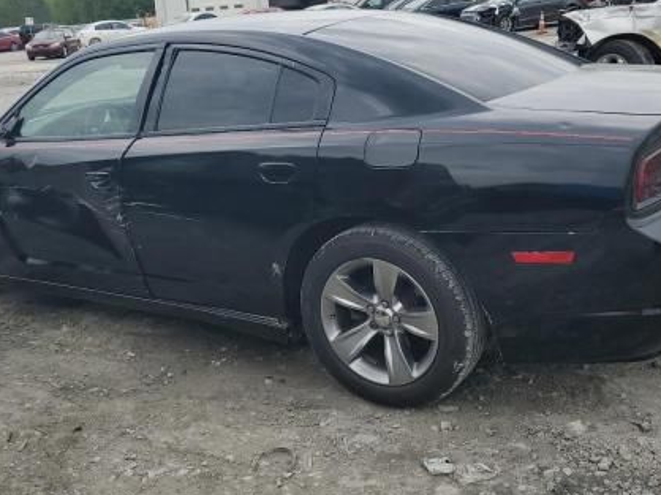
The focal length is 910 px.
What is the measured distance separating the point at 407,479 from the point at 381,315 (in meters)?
0.64

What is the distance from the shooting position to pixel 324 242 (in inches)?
142

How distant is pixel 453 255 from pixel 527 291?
0.95 feet

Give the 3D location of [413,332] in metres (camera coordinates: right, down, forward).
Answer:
(0.31, 0.32, 3.39)

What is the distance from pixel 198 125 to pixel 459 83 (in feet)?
3.71

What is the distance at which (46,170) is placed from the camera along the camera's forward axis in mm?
4326

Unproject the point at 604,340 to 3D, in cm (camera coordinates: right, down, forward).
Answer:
(94, 32, 312)

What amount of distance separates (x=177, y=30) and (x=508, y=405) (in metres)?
2.22

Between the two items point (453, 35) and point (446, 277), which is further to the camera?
point (453, 35)

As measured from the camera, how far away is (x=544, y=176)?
3.03 m

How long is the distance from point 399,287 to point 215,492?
100 centimetres

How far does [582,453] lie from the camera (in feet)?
10.4

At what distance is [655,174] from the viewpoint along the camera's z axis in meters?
3.06

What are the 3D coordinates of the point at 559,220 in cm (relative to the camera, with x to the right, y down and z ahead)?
(76, -9, 303)

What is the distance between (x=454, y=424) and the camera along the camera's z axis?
3425 mm

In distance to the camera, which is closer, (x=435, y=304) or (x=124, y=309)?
(x=435, y=304)

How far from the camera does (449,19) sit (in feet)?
15.1

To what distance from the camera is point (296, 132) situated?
355 centimetres

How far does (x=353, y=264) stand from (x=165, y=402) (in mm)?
1039

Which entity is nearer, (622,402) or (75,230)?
(622,402)

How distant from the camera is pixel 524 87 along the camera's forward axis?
3.67m
